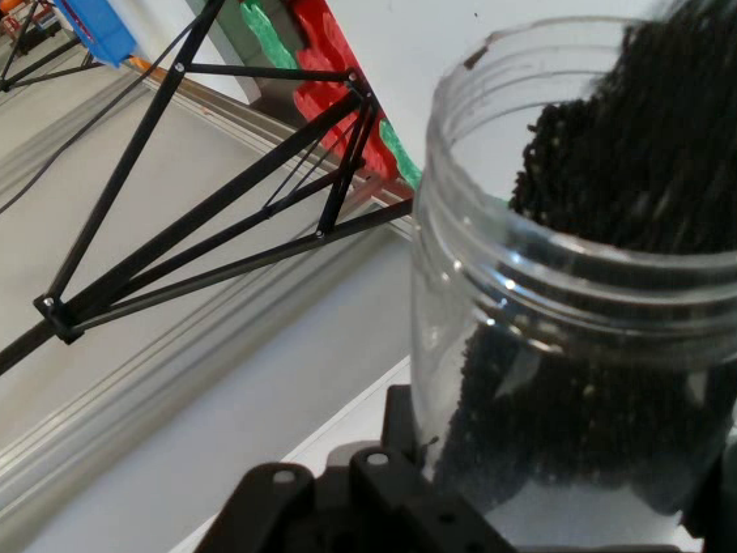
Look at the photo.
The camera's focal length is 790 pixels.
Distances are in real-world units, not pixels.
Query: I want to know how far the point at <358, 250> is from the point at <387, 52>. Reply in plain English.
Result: The distance separating the point at <358, 250> and the point at <387, 52> is roughly 510 millimetres.
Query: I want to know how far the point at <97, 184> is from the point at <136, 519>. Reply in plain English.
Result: The distance separating the point at <97, 184> and the point at <136, 519> is roughly 1251 millimetres.
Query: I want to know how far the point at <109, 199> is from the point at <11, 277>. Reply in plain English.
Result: The distance separating the point at <109, 199> and the point at <11, 277> is roughly 1066 millimetres.
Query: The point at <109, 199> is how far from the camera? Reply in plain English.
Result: The point at <109, 199> sits 903 millimetres from the camera.
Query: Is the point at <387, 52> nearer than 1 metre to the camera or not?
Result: Yes.
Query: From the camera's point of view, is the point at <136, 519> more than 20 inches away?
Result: Yes.
